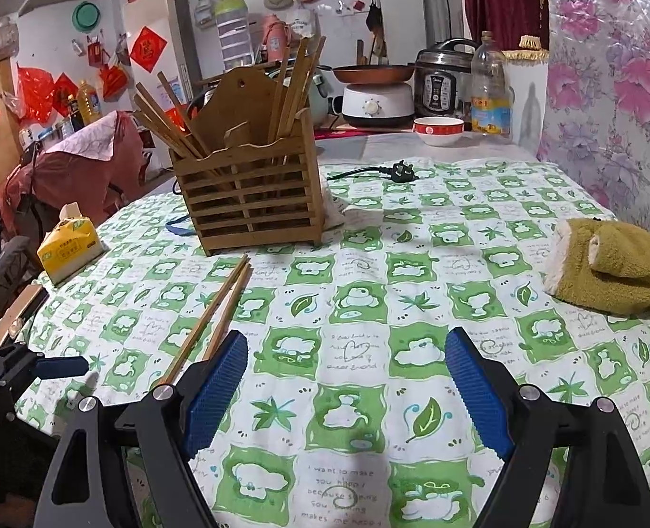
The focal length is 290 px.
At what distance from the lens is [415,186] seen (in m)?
0.399

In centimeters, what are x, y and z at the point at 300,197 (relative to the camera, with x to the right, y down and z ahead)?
(-2.4, -6.4, 27.9)

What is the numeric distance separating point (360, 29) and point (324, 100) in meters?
1.614

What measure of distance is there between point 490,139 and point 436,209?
1.448 feet

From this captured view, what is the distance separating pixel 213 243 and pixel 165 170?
270.4cm

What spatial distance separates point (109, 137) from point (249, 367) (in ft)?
6.358

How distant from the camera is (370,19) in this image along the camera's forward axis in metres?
1.623

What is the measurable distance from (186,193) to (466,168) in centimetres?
42.8

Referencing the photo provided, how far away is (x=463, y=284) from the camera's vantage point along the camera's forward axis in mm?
220

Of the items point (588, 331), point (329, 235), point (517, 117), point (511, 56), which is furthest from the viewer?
point (517, 117)

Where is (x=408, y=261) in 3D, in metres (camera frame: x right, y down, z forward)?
(0.076, -0.002, 0.258)

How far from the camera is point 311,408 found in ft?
0.520

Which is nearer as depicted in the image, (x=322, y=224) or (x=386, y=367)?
(x=386, y=367)

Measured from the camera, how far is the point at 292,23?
5.418 ft

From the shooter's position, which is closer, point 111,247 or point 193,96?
point 111,247

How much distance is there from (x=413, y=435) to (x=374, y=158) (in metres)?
0.549

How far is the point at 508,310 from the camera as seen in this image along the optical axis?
7.38 inches

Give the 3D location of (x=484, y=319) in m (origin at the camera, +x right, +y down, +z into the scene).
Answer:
(0.115, 0.041, 0.187)

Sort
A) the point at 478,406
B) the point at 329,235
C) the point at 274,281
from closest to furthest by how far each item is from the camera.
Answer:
the point at 478,406 → the point at 274,281 → the point at 329,235

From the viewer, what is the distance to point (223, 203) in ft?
0.966

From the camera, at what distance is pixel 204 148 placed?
28.8 cm

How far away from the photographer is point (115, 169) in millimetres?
1486
